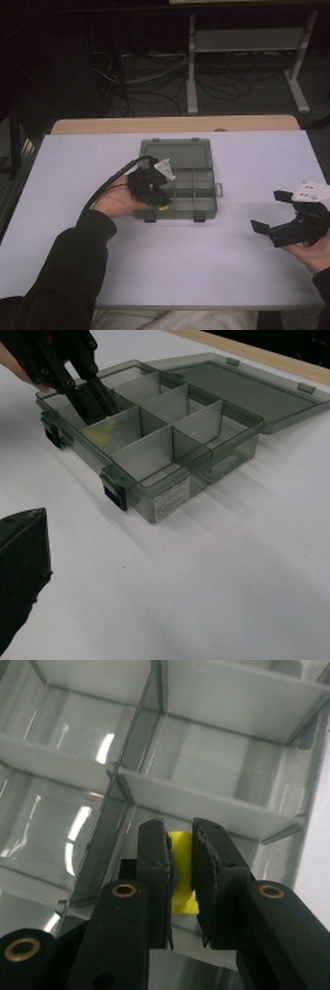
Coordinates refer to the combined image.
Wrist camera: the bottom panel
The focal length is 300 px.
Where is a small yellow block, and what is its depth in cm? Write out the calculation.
Location: (180, 846)
Opposite edges: (180, 830), (185, 914)
Apparent span = √((185 − 180)² + (914 − 830)²) = 84 px
Actual span ≈ 2.8 cm
Distance from the camera = focal length × actual span ÷ apparent span = 300 × 2.8 ÷ 84 = 10.0 cm
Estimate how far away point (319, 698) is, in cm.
10.5
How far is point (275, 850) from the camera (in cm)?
13.5
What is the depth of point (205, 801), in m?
0.102
